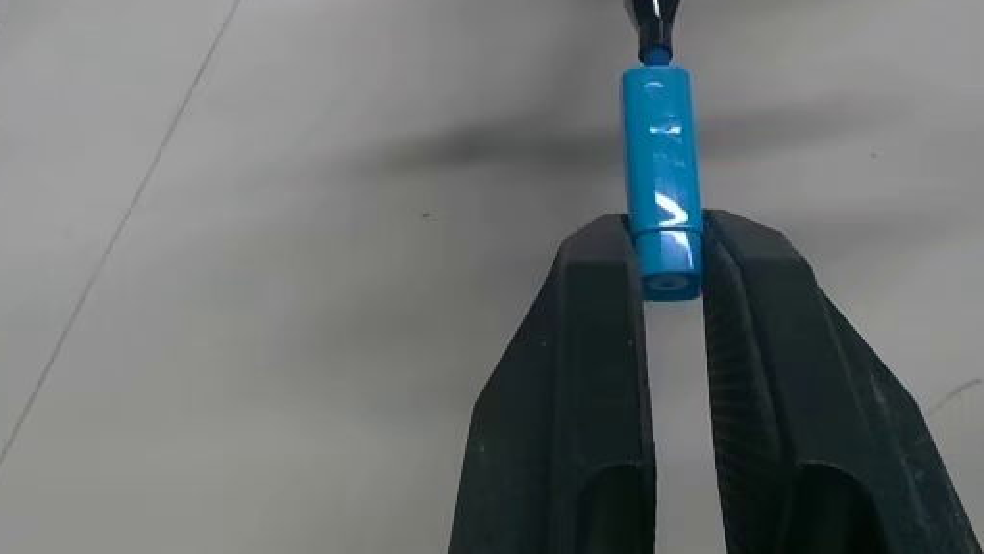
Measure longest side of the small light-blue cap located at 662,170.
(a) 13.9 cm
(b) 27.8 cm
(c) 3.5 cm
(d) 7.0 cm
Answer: (c)
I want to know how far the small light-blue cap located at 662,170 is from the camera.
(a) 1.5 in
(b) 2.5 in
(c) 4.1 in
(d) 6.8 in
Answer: (c)
